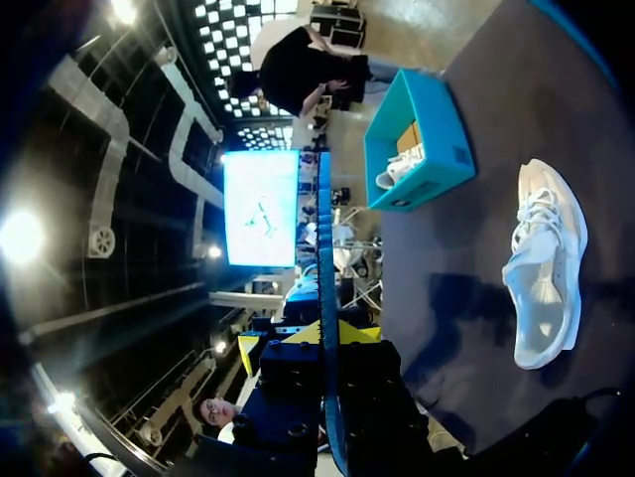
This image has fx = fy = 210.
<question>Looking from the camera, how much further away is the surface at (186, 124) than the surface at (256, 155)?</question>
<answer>259 cm.</answer>
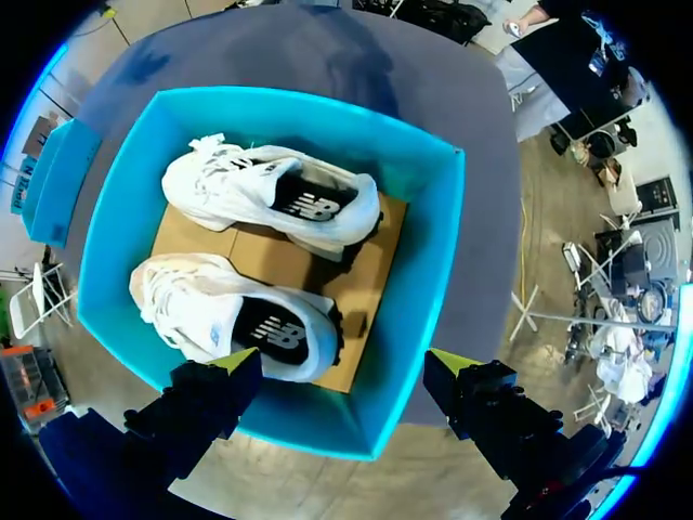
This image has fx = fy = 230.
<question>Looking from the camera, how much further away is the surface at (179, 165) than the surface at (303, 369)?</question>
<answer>5 cm.</answer>
